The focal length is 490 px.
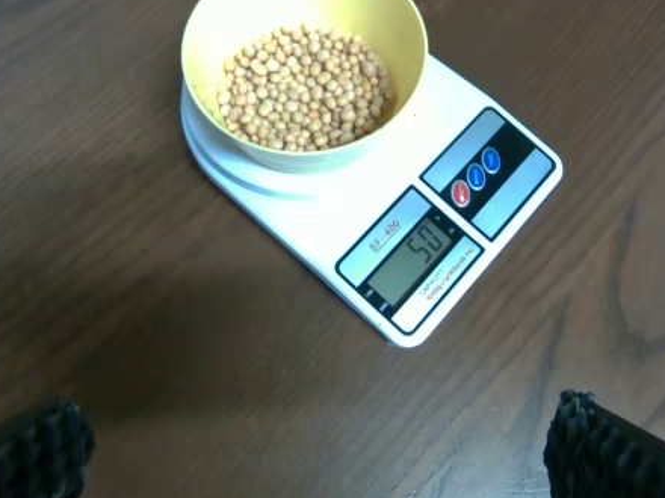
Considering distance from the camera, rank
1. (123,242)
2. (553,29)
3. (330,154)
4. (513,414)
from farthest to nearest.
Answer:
1. (553,29)
2. (123,242)
3. (513,414)
4. (330,154)

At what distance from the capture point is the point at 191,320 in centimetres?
27.1

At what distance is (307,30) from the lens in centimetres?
28.7

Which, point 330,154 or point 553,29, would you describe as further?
point 553,29

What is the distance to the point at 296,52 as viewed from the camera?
281 mm

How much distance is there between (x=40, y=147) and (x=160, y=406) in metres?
0.18

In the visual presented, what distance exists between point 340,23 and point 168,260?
170 mm

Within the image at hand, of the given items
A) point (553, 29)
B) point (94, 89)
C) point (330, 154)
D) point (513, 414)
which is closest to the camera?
point (330, 154)

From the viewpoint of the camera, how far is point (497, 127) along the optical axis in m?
0.30

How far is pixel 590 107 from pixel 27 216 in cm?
36.3

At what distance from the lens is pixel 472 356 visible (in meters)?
0.27

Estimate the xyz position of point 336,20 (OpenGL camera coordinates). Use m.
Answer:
(0.002, 0.132, -0.284)

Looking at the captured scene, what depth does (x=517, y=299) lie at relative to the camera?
0.917ft

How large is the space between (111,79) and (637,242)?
34.9 centimetres

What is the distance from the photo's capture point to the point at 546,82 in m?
0.33

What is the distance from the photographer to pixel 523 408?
0.26 m

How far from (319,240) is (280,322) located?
5.0cm

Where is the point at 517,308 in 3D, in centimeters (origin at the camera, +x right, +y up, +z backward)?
(10.4, -3.4, -27.8)

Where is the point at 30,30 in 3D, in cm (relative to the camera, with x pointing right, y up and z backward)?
(-21.2, 15.4, -34.0)

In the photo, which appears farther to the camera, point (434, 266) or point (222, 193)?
point (222, 193)

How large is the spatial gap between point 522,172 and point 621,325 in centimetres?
10.2

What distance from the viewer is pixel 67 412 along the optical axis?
0.09 m

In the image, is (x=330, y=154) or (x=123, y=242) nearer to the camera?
(x=330, y=154)
